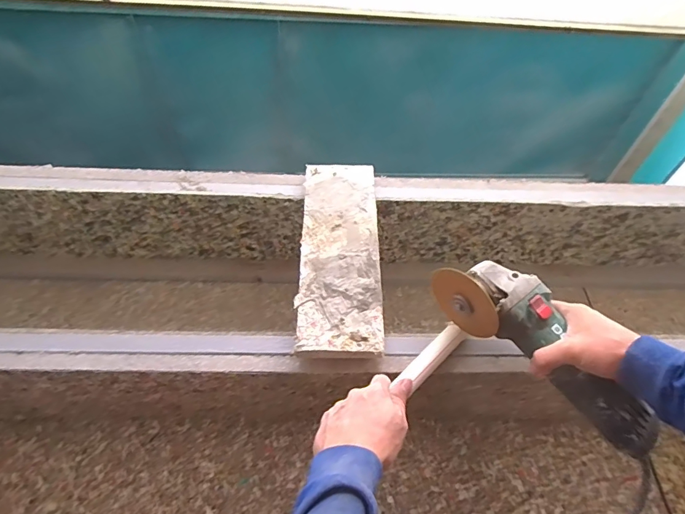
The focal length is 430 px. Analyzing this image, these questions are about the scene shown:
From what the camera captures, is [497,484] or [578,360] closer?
[578,360]

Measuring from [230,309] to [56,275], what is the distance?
1.102 feet

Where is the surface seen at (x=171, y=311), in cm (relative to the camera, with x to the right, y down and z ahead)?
(-31.7, 10.1, 81.0)

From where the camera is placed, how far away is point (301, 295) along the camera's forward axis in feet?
1.864

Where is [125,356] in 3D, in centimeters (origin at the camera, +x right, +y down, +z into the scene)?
(-26.9, 12.3, 54.1)

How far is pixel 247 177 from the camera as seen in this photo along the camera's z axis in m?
0.731

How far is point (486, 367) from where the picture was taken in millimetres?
555

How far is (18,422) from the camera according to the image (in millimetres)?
668

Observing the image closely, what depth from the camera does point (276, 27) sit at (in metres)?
2.466

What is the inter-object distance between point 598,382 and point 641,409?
1.94 inches

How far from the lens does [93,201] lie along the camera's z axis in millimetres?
716

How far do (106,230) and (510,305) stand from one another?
0.677 meters

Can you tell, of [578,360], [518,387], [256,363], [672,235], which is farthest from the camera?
[672,235]

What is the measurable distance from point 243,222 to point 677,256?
33.20 inches

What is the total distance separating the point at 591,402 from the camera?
464 millimetres

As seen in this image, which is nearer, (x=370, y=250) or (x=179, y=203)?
(x=370, y=250)

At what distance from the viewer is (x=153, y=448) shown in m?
0.665

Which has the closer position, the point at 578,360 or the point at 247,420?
the point at 578,360

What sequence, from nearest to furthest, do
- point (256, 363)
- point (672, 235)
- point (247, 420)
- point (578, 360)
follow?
1. point (578, 360)
2. point (256, 363)
3. point (247, 420)
4. point (672, 235)

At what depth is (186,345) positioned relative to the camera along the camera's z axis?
1.819ft

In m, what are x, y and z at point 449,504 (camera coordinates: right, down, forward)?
(0.157, 0.364, 0.637)

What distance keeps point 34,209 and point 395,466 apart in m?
0.717

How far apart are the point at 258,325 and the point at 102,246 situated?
323 mm
